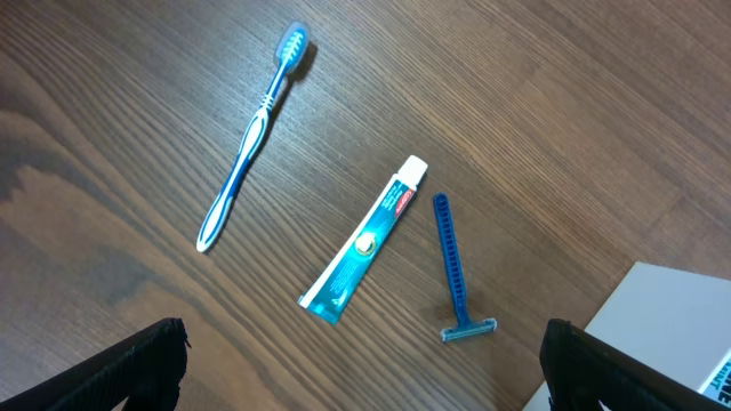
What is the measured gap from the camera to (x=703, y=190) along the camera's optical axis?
0.309m

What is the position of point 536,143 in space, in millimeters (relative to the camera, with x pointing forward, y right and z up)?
(301, 139, 52)

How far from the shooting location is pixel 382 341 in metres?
0.296

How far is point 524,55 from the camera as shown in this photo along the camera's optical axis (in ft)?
0.987

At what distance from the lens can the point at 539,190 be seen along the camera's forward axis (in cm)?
30.2

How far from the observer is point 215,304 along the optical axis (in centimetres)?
29.0

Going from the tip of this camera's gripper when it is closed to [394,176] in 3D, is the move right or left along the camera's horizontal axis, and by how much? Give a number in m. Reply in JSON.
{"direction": "right", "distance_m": 0.022}

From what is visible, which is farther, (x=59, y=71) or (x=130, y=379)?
(x=59, y=71)

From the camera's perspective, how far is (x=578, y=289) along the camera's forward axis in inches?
11.95

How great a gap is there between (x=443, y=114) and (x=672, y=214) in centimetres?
21.0

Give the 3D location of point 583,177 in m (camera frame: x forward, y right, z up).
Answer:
(0.303, 0.178, 0.024)

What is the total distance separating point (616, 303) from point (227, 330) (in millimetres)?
310

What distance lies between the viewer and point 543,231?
30.2 centimetres

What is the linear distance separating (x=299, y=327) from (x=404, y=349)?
86mm

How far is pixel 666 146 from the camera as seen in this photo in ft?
1.007

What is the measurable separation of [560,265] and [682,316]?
0.083 metres

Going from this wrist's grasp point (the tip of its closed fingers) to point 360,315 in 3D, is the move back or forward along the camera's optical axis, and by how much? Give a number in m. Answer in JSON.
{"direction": "forward", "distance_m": 0.200}

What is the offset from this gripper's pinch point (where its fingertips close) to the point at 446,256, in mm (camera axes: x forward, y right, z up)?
(195, 63, -5)

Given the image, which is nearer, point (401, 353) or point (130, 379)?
point (130, 379)

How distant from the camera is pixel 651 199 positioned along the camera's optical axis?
0.306 meters

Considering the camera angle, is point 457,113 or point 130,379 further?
point 457,113

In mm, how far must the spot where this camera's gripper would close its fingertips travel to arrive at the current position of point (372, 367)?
222

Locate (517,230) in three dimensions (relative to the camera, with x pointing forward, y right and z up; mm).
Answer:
(301, 123, -19)

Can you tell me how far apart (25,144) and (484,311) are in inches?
15.03

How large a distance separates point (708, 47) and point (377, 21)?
27.9cm
